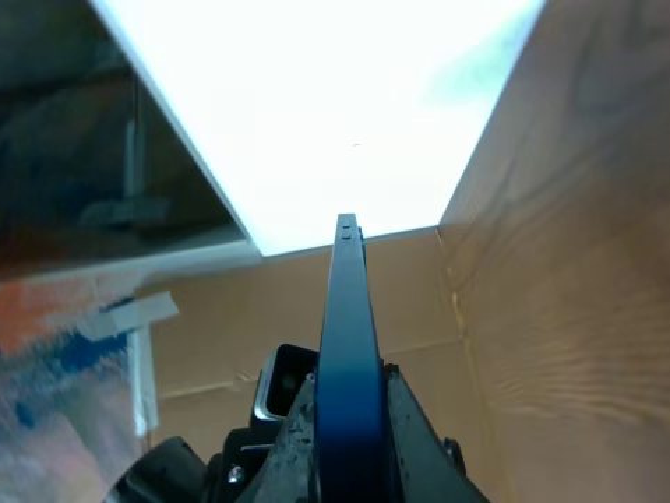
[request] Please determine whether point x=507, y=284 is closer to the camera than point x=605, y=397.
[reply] no
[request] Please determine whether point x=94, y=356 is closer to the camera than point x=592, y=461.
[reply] no
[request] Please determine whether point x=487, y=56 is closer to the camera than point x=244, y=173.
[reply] yes
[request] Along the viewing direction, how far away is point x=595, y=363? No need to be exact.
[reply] 16 inches
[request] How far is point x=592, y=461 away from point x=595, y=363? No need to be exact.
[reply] 5 inches
